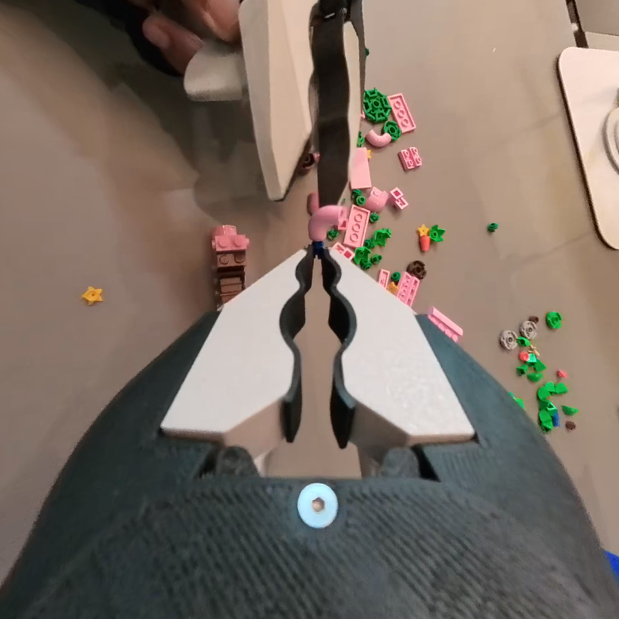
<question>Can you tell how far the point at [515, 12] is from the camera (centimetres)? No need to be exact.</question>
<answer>30 centimetres</answer>
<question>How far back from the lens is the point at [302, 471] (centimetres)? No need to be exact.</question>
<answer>23 centimetres</answer>
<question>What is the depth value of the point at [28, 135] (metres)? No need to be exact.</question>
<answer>0.18 metres</answer>
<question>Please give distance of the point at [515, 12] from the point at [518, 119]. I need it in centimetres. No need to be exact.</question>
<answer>12 centimetres</answer>
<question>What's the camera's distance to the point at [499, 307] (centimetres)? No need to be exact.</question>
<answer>28 centimetres</answer>
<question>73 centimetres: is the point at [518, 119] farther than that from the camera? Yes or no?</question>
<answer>no</answer>
